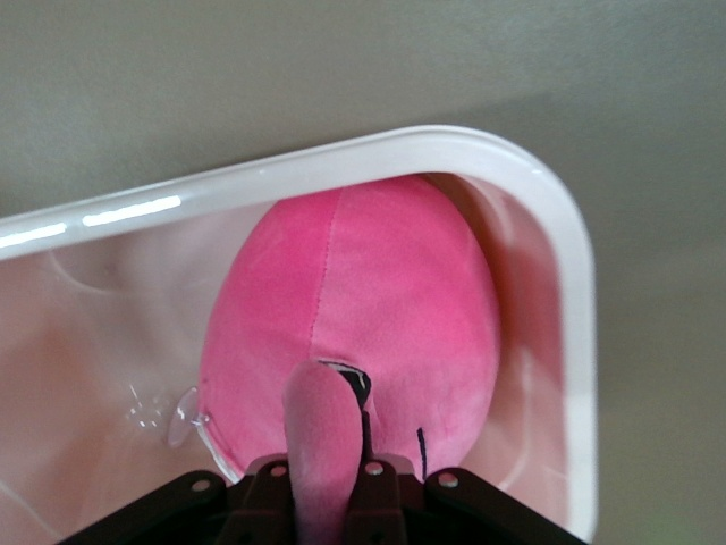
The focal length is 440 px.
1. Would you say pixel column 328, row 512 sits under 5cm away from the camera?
nope
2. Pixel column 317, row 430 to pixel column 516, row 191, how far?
about 9.2cm
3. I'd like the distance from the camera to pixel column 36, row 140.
about 27.0cm
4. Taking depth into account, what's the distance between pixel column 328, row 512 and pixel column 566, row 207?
about 11.4cm
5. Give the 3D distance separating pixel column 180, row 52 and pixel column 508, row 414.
about 28.2cm
